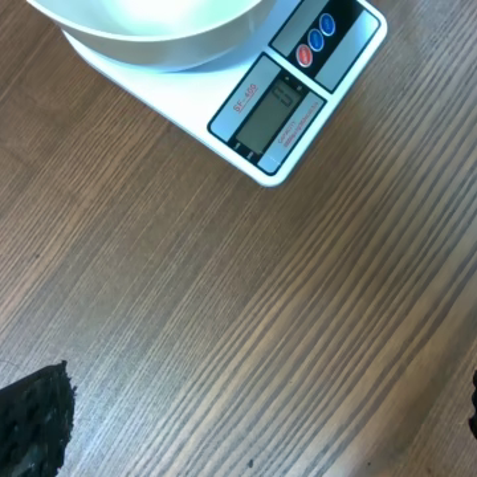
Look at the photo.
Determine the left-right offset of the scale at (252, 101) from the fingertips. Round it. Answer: Left 2 centimeters
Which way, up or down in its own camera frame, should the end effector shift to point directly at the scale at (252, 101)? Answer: Up
